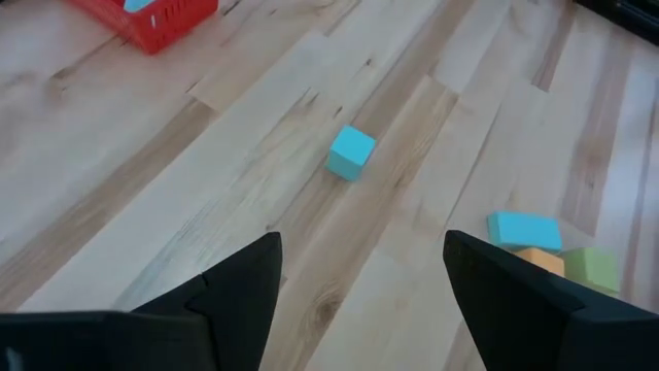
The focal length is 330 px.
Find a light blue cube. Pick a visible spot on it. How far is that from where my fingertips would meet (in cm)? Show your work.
Where the fingertips would meet: at (363, 247), depth ~ 11.0 cm
Light blue cube: at (353, 144), depth ~ 27.3 cm
Ahead = object depth - fingertip depth = 27.3 - 11.0 = 16.3 cm
Right of the fingertips ~ 0.7 cm
Down from the fingertips ~ -5.5 cm
Distance = sqrt(ahead**2 + right**2 + down**2) = sqrt(16.3**2 + 0.7**2 + (-5.5)**2) = 17.2 cm
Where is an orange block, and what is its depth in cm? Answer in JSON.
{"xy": [541, 256], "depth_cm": 26.3}
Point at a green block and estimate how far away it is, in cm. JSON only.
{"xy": [591, 267], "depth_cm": 26.8}
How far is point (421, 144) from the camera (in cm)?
32.5
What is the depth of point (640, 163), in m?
0.372
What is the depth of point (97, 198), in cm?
24.7
